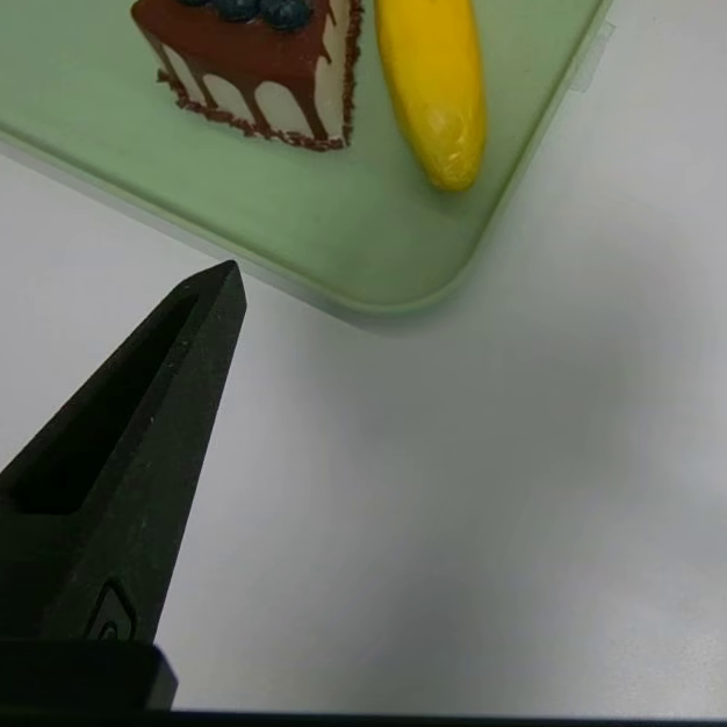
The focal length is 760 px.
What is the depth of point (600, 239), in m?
0.261
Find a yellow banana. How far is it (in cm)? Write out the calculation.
Pixel: (425, 14)
Opposite edges: (379, 46), (476, 37)
Size in the image = sqrt((476 - 379)**2 + (46 - 37)**2) = 97 px
Real size ~ 3.2 cm
Depth = focal length * real size / size in the image = 760 * 3.2 / 97 = 25.1 cm
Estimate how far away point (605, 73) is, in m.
0.276
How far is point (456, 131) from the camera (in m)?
0.243
